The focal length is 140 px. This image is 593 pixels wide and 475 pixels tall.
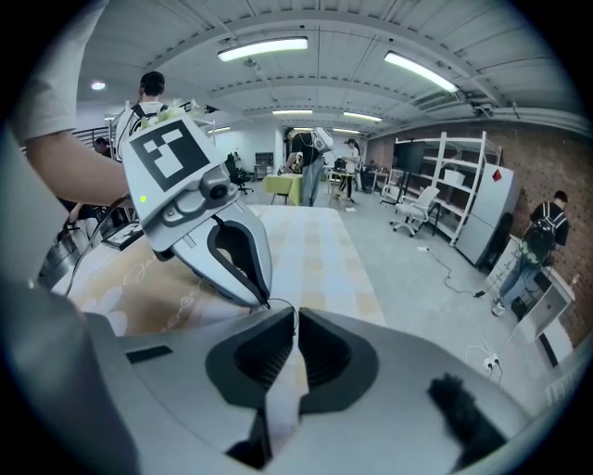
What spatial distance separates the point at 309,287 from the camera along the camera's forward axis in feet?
0.61

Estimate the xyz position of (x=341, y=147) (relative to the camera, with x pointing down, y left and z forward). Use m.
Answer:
(-3.601, -1.679, 4.854)

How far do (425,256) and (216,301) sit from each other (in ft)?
7.52

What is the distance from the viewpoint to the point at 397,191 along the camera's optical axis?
3696 millimetres

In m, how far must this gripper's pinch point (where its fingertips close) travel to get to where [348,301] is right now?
0.10

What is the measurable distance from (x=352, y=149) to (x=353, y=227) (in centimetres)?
201.7

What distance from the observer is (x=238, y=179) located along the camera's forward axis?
11.682 ft

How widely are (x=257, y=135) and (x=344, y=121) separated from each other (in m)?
3.34

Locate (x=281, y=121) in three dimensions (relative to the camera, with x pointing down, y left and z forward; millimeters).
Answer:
(-4379, 681, 4372)

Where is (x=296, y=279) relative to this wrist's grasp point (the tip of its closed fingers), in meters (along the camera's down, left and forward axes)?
(0.008, -0.002, 0.091)

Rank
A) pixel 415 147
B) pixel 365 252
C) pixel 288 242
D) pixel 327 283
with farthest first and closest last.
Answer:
pixel 415 147
pixel 365 252
pixel 288 242
pixel 327 283

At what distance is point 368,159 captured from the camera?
518.7 cm

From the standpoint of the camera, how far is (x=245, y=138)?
442.1 cm

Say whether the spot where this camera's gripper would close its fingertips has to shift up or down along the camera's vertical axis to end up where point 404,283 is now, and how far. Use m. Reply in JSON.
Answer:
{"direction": "down", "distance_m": 0.401}

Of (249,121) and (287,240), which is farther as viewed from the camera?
(249,121)

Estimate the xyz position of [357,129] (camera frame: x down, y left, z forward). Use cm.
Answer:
(-427.0, -228.8, 445.7)

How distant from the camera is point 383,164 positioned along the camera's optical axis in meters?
4.62

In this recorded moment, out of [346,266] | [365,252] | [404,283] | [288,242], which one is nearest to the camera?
[346,266]

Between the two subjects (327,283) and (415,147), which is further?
(415,147)

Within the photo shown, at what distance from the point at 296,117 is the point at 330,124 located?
1.36 meters

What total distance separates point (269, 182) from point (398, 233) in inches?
95.22

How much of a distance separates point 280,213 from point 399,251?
1855mm

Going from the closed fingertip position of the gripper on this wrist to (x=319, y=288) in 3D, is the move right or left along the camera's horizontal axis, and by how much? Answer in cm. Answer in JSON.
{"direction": "right", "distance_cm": 3.5}

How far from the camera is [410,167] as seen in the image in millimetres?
2561

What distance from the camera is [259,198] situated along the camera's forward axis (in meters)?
3.32

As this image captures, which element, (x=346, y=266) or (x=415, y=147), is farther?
(x=415, y=147)

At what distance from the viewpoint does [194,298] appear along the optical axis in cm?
15.4
